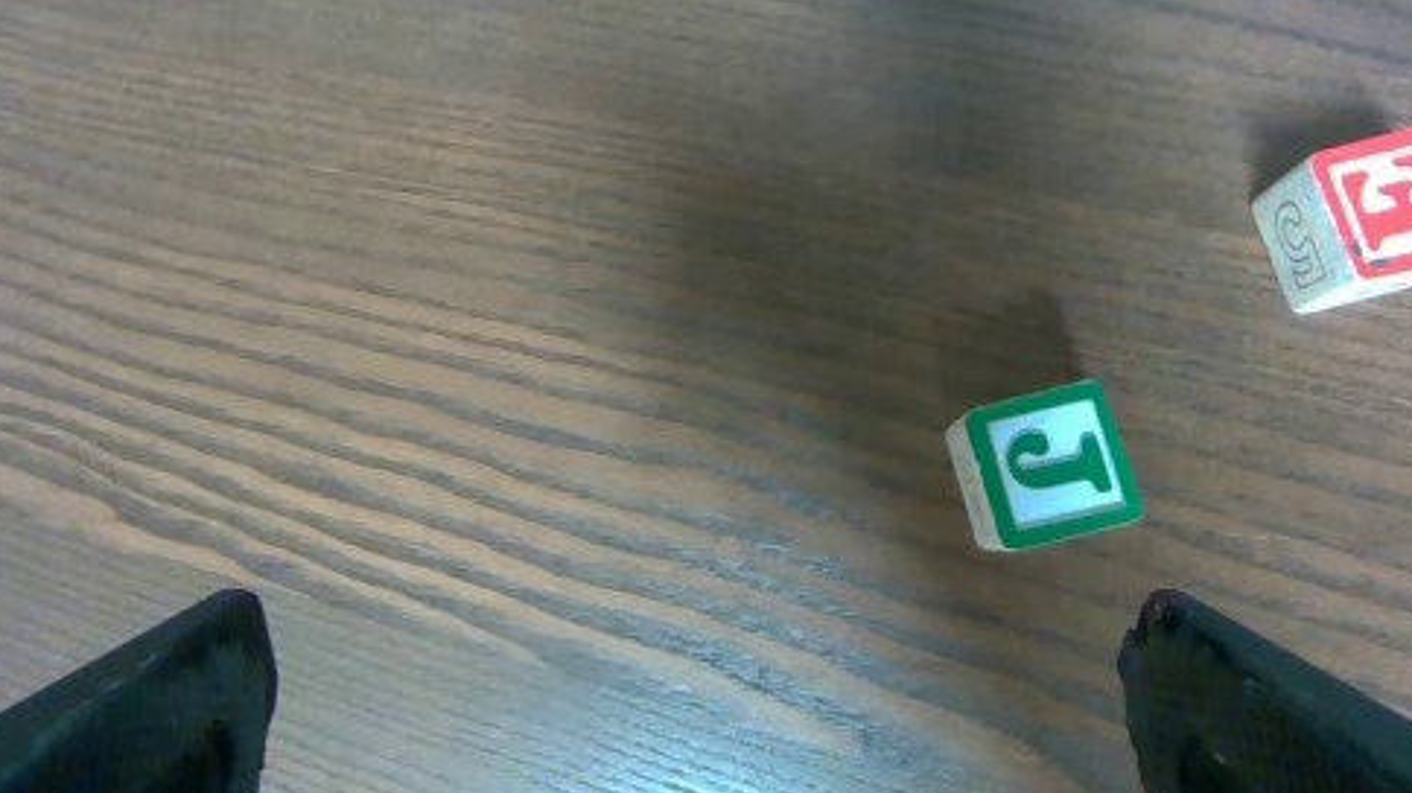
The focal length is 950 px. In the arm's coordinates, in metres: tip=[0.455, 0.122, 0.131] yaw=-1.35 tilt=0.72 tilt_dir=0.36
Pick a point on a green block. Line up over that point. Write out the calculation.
Green block: at (1037, 444)
Where the gripper would land: (750, 599)
Error right in the image ~ 0.062 m
Error up in the image ~ 0.033 m
Image right, in the arm's axes = (cos(yaw), sin(yaw)) = (cos(-1.35), sin(-1.35)) = (0.219, -0.976)
Image up, in the arm's axes = (-sin(yaw), cos(yaw)) = (0.976, 0.219)
Move = error right * image right + error up * image up = 0.062 * (0.219, -0.976) + 0.033 * (0.976, 0.219) = (0.046, -0.053) m
Target = tip + move = (0.455, 0.122) + (0.046, -0.053) = (0.501, 0.069) m
Distance to move = sqrt(0.046**2 + (-0.053)**2) = 0.070 m
Already lined up (within 0.02 m)? 0.070 >= 0.02, so no
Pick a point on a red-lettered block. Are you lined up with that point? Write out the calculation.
Red-lettered block: at (1372, 220)
Where the gripper would land: (750, 599)
Error right in the image ~ 0.134 m
Error up in the image ~ 0.080 m
Image right, in the arm's axes = (cos(yaw), sin(yaw)) = (cos(-1.35), sin(-1.35)) = (0.219, -0.976)
Image up, in the arm's axes = (-sin(yaw), cos(yaw)) = (0.976, 0.219)
Move = error right * image right + error up * image up = 0.134 * (0.219, -0.976) + 0.080 * (0.976, 0.219) = (0.107, -0.113) m
Target = tip + move = (0.455, 0.122) + (0.107, -0.113) = (0.562, 0.009) m
Distance to move = sqrt(0.107**2 + (-0.113)**2) = 0.156 m
Lined up (within 0.02 m)? 0.156 >= 0.02, so no
